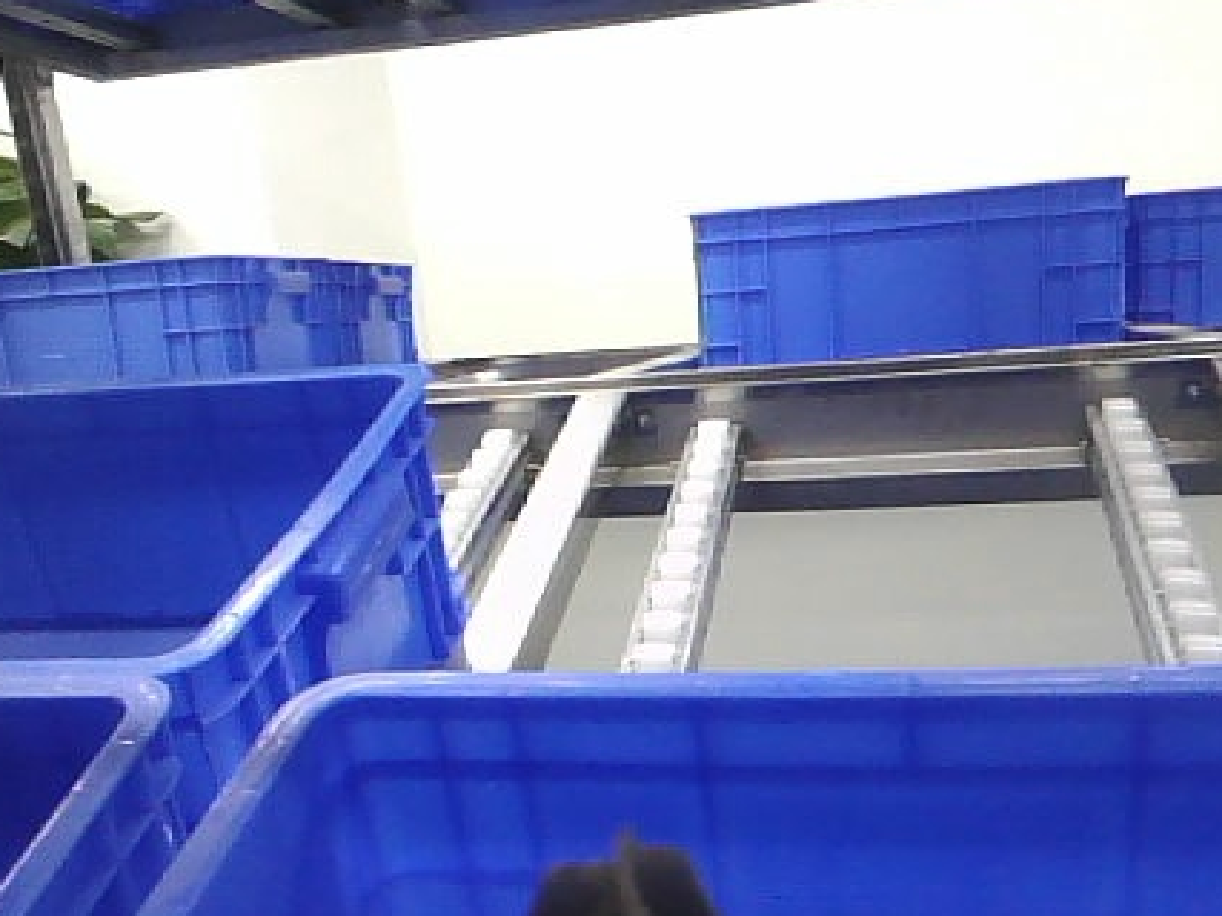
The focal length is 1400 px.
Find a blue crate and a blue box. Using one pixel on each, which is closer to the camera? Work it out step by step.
Blue crate: at (971, 267), depth ~ 134.9 cm
Blue box: at (170, 316), depth ~ 156.3 cm
Depths: 134.9 < 156.3
Closer to the camera: blue crate
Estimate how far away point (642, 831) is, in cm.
48.9
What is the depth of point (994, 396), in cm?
103.9
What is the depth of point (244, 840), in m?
0.43
